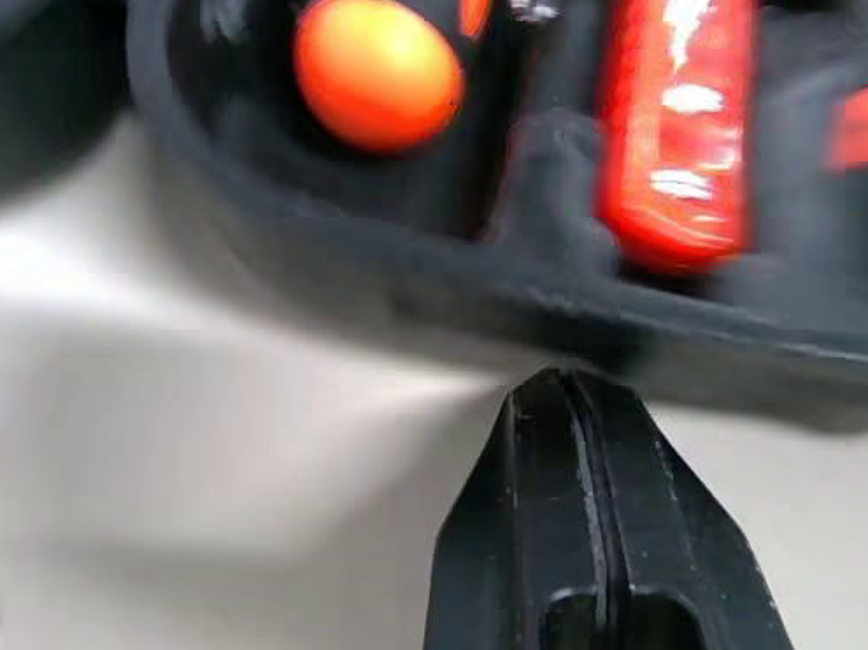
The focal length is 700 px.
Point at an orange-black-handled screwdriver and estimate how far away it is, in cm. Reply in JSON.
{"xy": [393, 20], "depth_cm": 8.9}
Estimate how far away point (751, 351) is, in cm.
7.3
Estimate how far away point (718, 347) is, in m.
0.074
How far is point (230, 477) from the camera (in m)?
0.091
